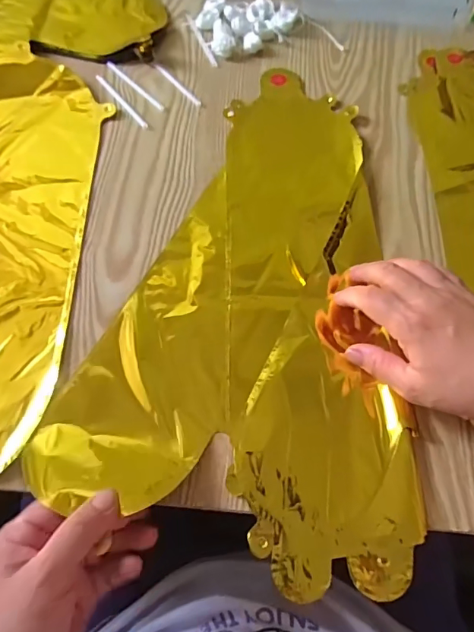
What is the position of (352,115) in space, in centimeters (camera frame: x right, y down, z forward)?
(11.1, -19.3, 44.2)

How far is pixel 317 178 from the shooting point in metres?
0.410

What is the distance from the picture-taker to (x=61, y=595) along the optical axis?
9.23 inches

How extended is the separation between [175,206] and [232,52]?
0.195 metres

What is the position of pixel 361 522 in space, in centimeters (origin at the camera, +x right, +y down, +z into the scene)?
(8.2, 13.6, 30.0)

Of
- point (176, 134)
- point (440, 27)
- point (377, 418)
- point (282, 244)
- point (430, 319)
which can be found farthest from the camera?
point (440, 27)

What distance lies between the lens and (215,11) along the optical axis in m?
0.490

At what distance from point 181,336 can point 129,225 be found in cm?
11.3

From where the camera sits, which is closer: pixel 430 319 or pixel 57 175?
pixel 430 319

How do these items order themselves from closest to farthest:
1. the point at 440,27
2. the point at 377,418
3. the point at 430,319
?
1. the point at 430,319
2. the point at 377,418
3. the point at 440,27

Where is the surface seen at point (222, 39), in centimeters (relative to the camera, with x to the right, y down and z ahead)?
(-1.5, -28.6, 47.4)

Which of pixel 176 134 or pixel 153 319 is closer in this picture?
pixel 153 319

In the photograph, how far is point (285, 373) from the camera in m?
0.340

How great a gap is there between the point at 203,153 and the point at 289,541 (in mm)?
330

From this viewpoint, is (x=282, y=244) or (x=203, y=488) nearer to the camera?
(x=203, y=488)

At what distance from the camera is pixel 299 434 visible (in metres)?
0.324

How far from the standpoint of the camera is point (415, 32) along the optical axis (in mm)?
509

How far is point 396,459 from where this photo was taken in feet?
1.043

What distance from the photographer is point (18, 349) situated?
13.47 inches

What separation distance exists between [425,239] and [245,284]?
16.5cm

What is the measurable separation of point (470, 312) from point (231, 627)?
0.953 feet

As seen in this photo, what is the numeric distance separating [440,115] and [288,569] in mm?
431

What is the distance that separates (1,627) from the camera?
0.223 meters
